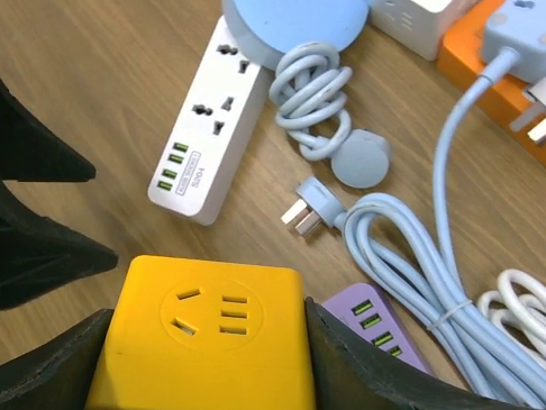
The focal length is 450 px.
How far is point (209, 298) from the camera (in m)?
0.137
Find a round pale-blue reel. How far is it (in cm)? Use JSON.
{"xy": [296, 11], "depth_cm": 30.4}
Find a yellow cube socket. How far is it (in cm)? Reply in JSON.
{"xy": [212, 390], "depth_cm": 11.4}
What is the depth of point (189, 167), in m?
0.328
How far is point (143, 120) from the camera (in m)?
0.386
